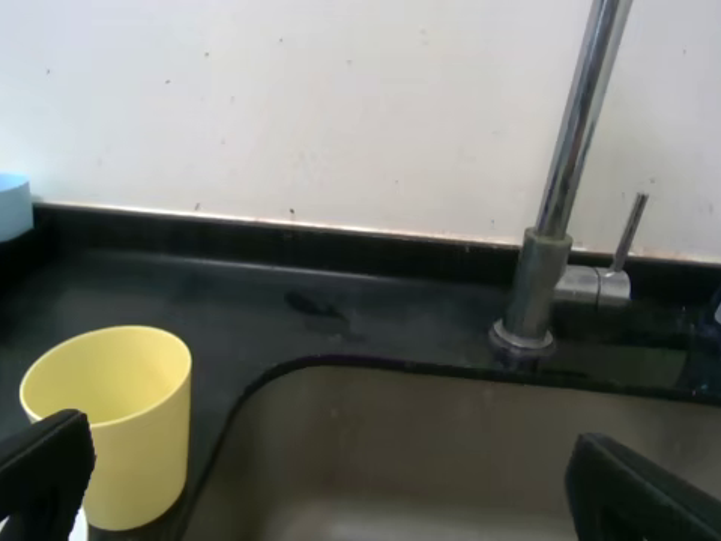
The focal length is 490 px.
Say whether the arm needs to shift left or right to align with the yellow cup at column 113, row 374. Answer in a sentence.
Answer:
The yellow cup at column 113, row 374 lies to the gripper's left.
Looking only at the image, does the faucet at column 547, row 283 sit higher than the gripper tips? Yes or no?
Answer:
Yes.
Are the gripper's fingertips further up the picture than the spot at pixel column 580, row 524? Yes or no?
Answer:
Yes.
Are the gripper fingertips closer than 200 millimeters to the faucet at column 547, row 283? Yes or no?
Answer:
No.
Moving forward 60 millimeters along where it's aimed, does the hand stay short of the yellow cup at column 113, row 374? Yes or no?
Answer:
Yes.
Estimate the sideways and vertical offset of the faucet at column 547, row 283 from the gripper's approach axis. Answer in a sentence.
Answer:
To center the faucet at column 547, row 283 on the tool axis, the gripper moves 165 millimeters to the right and 112 millimeters down.
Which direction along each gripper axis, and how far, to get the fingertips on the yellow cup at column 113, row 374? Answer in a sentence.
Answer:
Move 126 millimeters to the left, 106 millimeters down and 147 millimeters forward.
